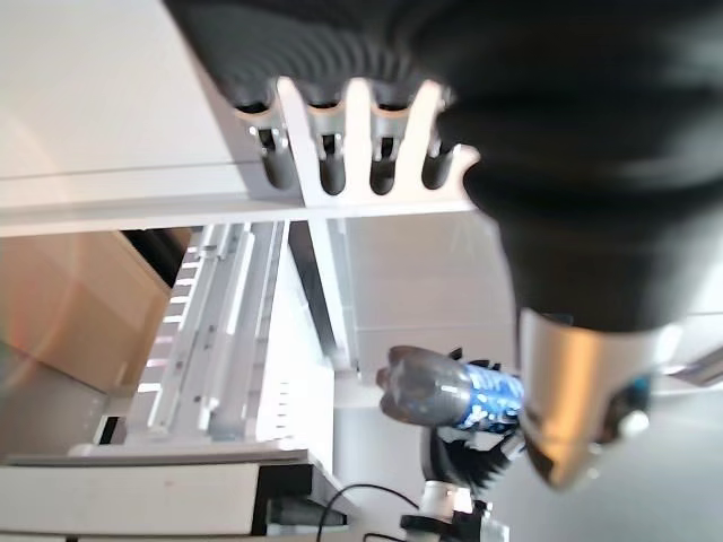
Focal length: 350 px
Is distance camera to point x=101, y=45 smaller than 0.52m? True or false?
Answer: True
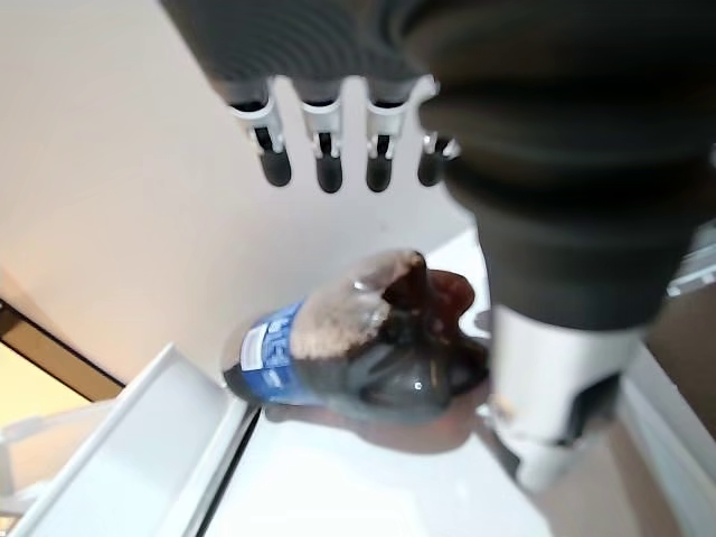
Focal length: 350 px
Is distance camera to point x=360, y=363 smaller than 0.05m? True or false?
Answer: False
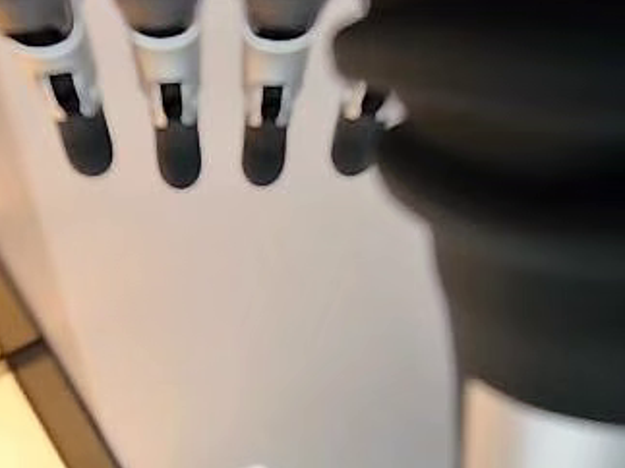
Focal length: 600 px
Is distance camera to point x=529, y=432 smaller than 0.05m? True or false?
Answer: False
